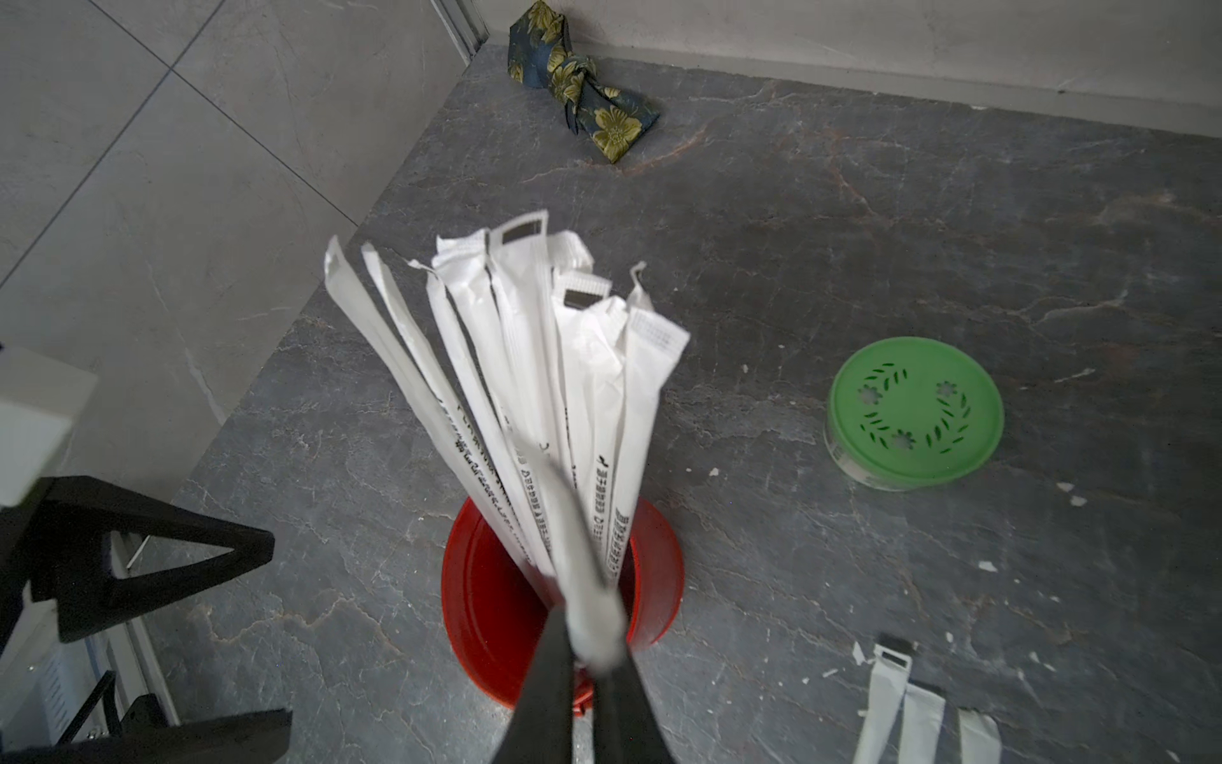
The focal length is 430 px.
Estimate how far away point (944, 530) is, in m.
0.224
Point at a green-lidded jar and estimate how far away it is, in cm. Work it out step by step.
Position in the image: (914, 402)
Opposite edges: (913, 337), (913, 488)
Apparent size = 488 - 337 = 151 px
True size ≈ 6.9 cm
Distance from the camera = focal length · true size / apparent size = 430 · 6.9 / 151 = 19.6 cm
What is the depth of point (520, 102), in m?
0.463
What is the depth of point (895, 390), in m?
0.208
